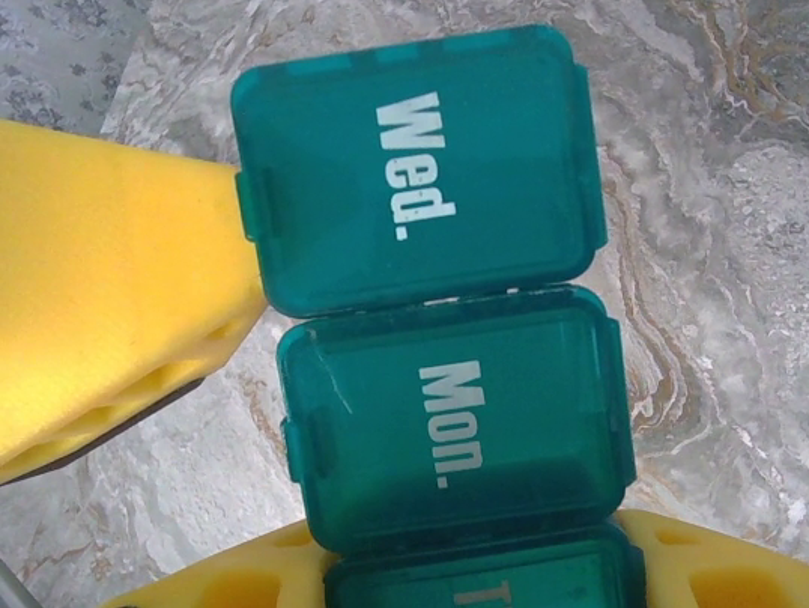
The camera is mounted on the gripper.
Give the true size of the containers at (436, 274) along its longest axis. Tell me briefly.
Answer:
Roughly 40 mm at its longest.
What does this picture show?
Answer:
A translucent pill organizer with day labels is shown near yellow gripper parts, above a marbled surface.
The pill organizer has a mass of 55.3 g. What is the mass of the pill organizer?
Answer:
The pill organizer has a mass of 55.3 g.
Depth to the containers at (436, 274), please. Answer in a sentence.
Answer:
I'd estimate 66 mm.
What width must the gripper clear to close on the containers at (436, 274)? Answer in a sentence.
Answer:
It's about 28 mm across.
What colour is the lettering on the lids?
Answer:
White or silvery
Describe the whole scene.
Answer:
A teal pill organizer with joined compartments runs down the middle of the view, with lids reading "Wed." and "Mon." and a third one partly cut off at the bottom. Yellow gripper parts appear at the left and along the bottom. Behind them is a grey and white marbled surface with brown veins, and a patterned area shows in the top left corner.
